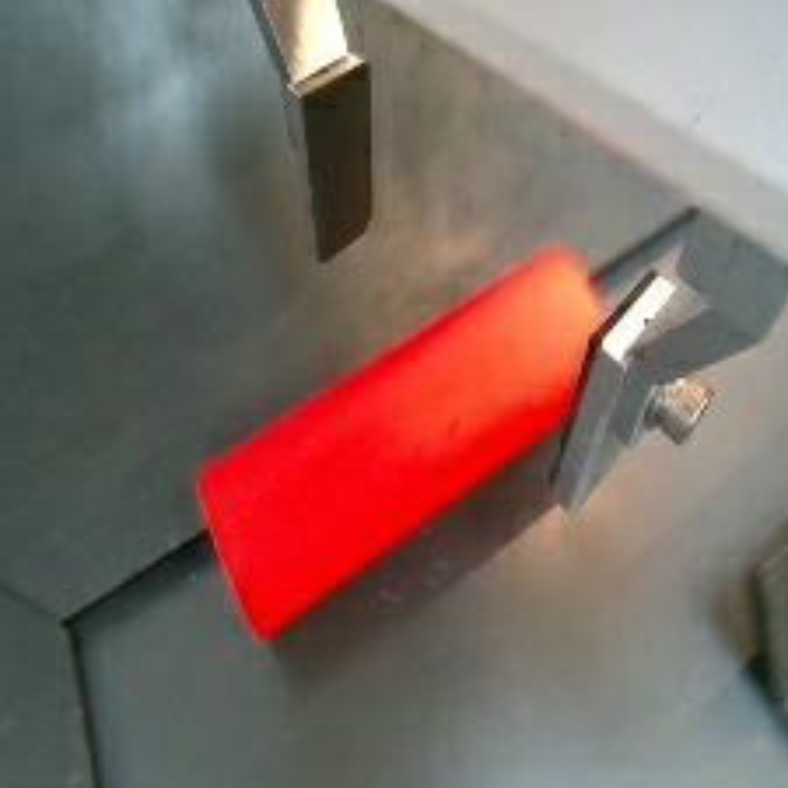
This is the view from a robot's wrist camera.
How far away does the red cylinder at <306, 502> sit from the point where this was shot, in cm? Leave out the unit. 17.6
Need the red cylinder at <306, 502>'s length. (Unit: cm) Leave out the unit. 14.8
